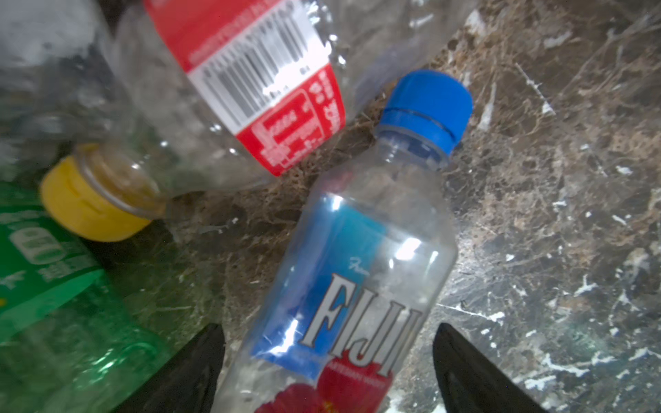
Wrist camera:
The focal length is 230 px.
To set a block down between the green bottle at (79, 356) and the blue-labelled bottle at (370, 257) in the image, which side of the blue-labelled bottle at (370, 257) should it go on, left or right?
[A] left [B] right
A
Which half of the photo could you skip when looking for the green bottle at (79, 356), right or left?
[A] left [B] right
B
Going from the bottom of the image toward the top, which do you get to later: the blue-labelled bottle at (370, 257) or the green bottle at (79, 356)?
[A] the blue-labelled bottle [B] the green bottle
A
